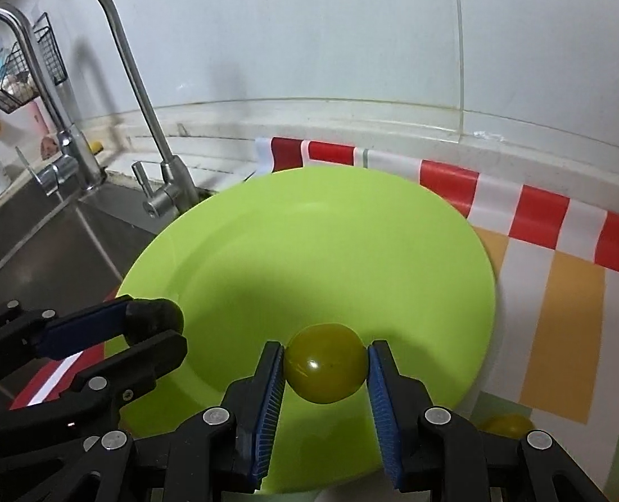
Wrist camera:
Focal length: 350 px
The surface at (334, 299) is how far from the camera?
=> 0.183 m.
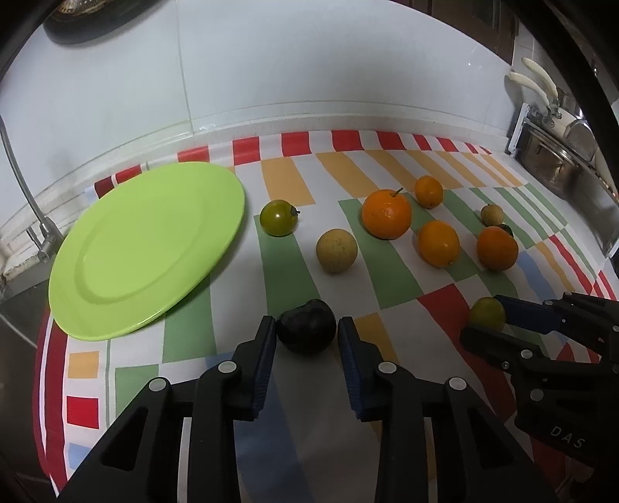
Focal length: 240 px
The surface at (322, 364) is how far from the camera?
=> 0.120 m.
